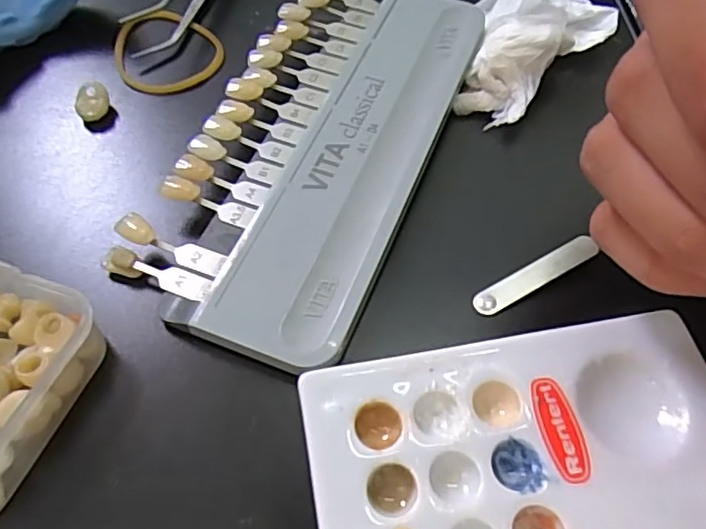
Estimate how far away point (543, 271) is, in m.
0.161
